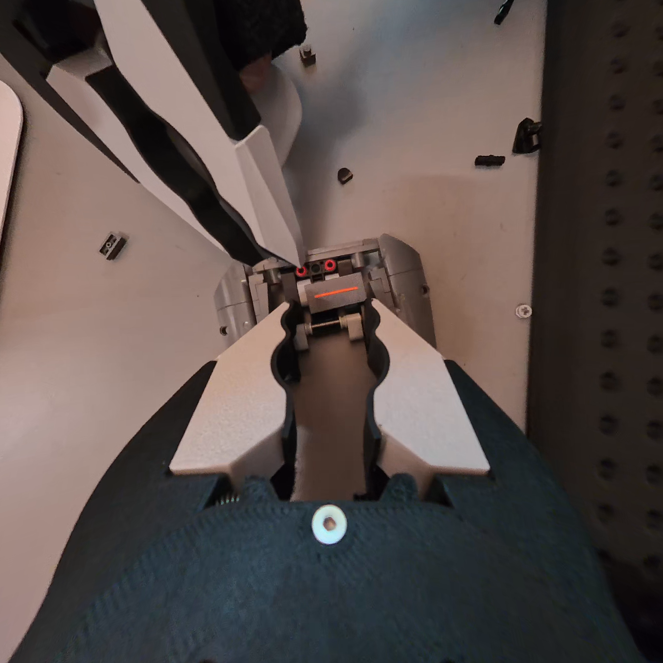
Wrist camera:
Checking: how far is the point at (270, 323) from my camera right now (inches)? approx. 4.4 in
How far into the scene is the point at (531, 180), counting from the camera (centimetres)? approx. 17.1 cm
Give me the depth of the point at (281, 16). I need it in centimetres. approx. 8.3 cm
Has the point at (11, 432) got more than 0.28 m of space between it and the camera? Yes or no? no
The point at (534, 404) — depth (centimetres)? approx. 15.6 cm
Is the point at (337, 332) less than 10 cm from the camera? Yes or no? no
